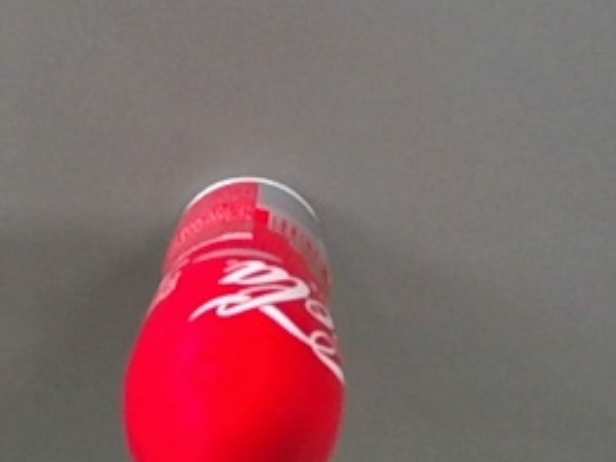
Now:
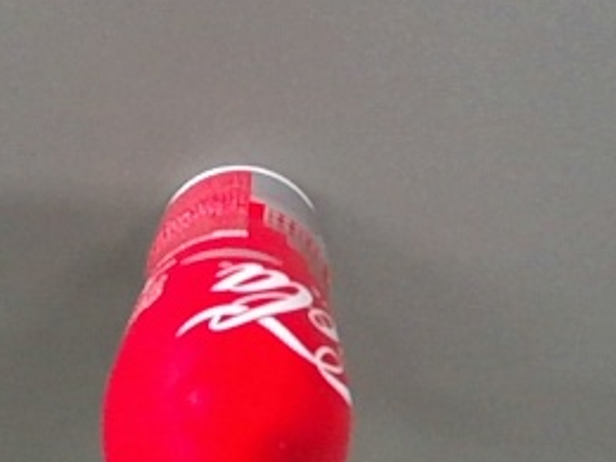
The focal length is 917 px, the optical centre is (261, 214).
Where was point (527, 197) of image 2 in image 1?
[526, 204]
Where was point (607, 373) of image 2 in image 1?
[605, 367]
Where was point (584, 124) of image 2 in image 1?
[577, 136]
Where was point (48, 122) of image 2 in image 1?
[87, 139]
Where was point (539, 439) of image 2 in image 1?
[542, 430]
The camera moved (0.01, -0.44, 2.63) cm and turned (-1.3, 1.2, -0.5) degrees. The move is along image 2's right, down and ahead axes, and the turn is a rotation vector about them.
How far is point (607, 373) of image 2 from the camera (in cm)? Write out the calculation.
In image 1: (605, 367)
Lens distortion: small
With the camera's turn undone = (605, 367) rotated by (1.3, -1.2, 0.5) degrees = (581, 347)
Shift in x = 581 - 607 = -26 px
Pixels from centre = 581 - 261 = 320 px
Depth = (focal length × move right - pixels from centre × move ahead) / shift = (917 × 0.01 - 320 × 2.63) / (-26) = (9.17 - 841.6) / (-26) = -832.43 / (-26) = 32.0 cm
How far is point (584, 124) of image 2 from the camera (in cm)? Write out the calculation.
In image 1: (577, 136)
Lens distortion: small
With the camera's turn undone = (577, 136) rotated by (1.3, -1.2, 0.5) degrees = (557, 118)
Shift in x = 557 - 584 = -27 px
Pixels from centre = 557 - 261 = 296 px
Depth = (focal length × move right - pixels from centre × move ahead) / shift = (917 × 0.01 - 296 × 2.63) / (-27) = (9.17 - 778.48) / (-27) = -769.31 / (-27) = 28.5 cm
